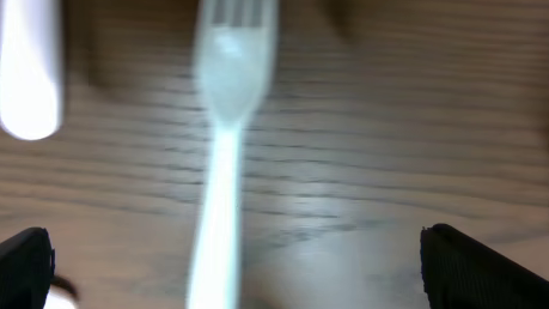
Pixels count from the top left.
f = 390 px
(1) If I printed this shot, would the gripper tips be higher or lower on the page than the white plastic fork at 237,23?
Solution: Lower.
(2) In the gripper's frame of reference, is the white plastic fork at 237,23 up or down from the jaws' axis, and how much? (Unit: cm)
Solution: 4 centimeters up.
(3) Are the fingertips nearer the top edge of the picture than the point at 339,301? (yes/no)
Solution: Yes.
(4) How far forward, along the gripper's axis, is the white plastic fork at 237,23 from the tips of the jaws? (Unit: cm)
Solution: 6 centimeters.
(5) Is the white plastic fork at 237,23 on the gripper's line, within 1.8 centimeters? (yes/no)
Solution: No.
